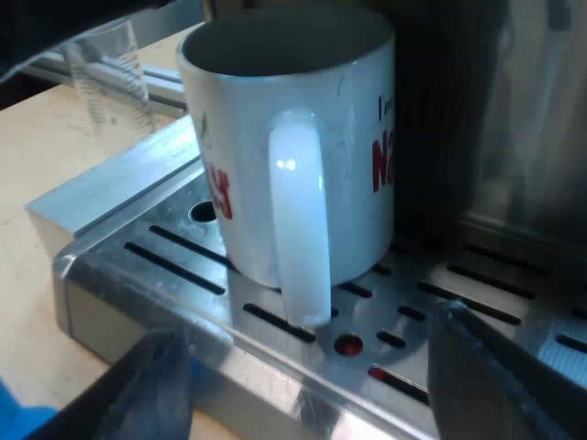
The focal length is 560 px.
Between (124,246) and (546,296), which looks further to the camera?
(124,246)

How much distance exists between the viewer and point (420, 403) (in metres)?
0.19

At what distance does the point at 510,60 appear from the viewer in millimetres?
208

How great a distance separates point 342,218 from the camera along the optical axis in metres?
0.22

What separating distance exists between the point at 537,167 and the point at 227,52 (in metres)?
0.13

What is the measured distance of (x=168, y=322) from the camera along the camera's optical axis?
9.28 inches

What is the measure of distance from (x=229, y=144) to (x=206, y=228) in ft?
0.29

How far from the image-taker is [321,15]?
233 mm

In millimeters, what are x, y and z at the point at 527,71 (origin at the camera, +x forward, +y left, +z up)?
(206, -83, 58)

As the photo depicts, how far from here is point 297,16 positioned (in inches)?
9.28

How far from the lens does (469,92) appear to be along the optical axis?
225 mm

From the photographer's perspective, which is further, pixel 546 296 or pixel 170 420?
pixel 546 296

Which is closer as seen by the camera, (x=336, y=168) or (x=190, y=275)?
(x=336, y=168)

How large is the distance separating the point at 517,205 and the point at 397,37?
88 mm

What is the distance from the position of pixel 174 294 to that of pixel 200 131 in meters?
0.08

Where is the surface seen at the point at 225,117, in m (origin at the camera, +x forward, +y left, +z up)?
(0.192, 0.026, 0.038)

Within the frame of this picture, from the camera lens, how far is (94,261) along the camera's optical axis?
26.8 centimetres
